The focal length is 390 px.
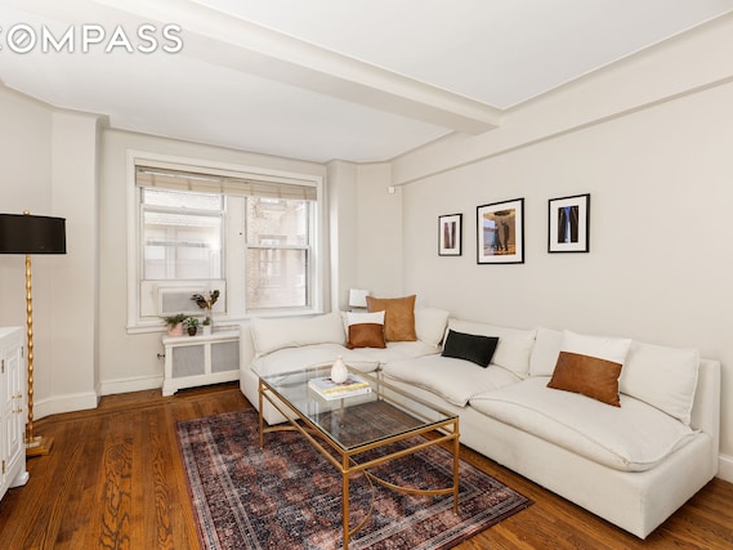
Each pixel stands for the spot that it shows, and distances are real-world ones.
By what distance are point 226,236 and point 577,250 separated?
3517 millimetres

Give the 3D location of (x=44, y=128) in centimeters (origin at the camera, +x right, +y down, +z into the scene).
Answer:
(-265, -121, 315)

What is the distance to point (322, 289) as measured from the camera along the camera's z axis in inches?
191

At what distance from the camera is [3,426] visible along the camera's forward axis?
1966 mm

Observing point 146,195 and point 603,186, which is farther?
point 146,195

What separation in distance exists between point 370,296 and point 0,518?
3.27 metres

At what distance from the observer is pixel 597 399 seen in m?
2.33

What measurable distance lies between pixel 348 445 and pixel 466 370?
58.8 inches

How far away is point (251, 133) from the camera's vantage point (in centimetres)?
379

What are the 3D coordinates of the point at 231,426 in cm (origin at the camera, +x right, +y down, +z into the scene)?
(-108, 121, 306)

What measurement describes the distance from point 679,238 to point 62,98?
4.57 m

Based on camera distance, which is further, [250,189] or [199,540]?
[250,189]

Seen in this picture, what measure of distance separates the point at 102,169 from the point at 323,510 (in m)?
3.62

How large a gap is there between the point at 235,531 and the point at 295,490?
410mm

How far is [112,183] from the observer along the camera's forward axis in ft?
12.2

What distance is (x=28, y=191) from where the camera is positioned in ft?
10.1

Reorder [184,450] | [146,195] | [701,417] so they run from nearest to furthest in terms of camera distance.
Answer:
[701,417], [184,450], [146,195]

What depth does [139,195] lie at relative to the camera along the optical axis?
3939 mm

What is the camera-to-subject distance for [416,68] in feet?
8.50

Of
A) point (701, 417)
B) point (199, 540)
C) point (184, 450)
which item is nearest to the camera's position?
point (199, 540)

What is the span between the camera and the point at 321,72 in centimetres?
241

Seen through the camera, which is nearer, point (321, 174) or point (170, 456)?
point (170, 456)

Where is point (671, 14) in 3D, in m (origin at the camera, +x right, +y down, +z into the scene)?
(1.60, -1.37, 2.04)
